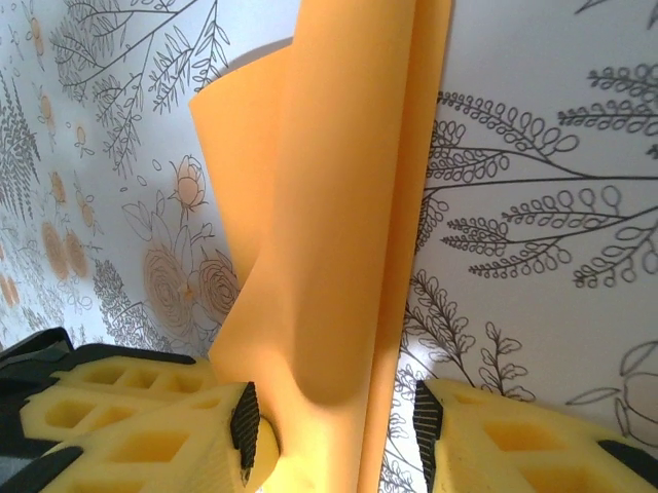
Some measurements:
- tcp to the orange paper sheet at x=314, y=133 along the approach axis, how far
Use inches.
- 0.6 inches
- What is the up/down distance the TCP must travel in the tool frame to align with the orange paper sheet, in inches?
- 2.3 inches up
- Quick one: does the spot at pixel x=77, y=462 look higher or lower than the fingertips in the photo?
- lower
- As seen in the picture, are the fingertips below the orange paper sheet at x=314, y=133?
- yes
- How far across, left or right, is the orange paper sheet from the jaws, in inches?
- 0.2 inches to the left
